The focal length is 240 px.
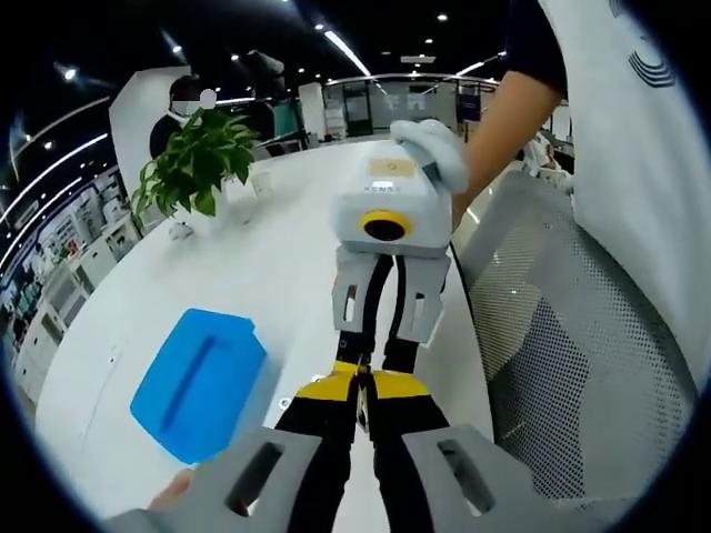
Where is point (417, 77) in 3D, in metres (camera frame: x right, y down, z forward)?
(1.509, -5.027, 4.524)

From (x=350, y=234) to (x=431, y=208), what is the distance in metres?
0.053

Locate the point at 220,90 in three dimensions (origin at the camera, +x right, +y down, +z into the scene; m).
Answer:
(-3.074, -3.913, 3.346)

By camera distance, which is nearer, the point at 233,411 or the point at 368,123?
the point at 233,411

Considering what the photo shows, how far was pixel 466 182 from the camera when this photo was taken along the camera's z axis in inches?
4.66

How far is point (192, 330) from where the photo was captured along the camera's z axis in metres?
0.245

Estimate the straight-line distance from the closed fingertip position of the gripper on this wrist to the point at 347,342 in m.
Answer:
0.044

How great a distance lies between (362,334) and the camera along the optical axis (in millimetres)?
157

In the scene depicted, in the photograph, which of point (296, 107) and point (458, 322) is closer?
point (458, 322)

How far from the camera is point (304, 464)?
1.66 inches

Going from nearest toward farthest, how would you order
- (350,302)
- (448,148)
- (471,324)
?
1. (448,148)
2. (350,302)
3. (471,324)

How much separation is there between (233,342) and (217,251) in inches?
12.12

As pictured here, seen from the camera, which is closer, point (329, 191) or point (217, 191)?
point (217, 191)

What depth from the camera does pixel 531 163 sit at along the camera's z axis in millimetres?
1606

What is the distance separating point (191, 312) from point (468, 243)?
401mm

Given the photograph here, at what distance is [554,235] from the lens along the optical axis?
18.4cm

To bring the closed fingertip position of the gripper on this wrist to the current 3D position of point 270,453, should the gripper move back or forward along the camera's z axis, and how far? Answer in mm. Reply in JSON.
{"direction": "back", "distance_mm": 69}

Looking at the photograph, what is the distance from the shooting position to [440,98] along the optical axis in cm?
476.7

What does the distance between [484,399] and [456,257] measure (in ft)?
0.751

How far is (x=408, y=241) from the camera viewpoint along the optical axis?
0.447ft

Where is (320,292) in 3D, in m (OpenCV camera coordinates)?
(-0.055, 0.035, 0.322)

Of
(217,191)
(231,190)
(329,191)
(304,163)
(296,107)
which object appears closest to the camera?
(217,191)

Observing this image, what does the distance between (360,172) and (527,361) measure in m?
0.233

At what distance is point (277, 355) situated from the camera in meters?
0.245

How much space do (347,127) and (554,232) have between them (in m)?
6.794

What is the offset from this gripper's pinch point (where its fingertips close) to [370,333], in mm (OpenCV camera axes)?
(4, -12, 46)

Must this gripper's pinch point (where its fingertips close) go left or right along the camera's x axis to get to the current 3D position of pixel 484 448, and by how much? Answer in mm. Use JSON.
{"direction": "right", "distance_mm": 31}
